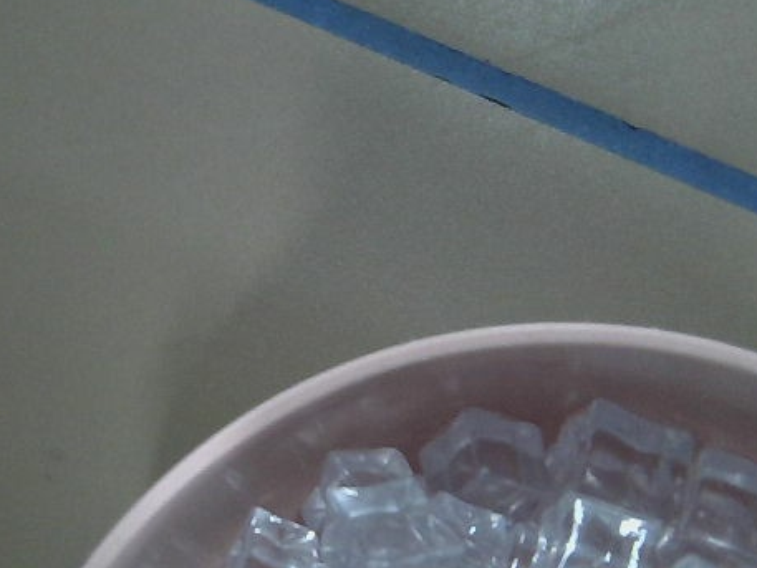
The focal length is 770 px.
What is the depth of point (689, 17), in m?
0.228
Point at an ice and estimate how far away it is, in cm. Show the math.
Pixel: (486, 461)
Edge pixels: (433, 440), (548, 480)
Size in the image = sqrt((548 - 433)**2 + (480 - 440)**2) = 122 px
Actual size ~ 2.8 cm
Distance = focal length * actual size / size in the image = 770 * 2.8 / 122 = 17.7 cm
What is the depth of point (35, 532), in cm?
23.2
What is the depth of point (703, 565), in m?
0.167
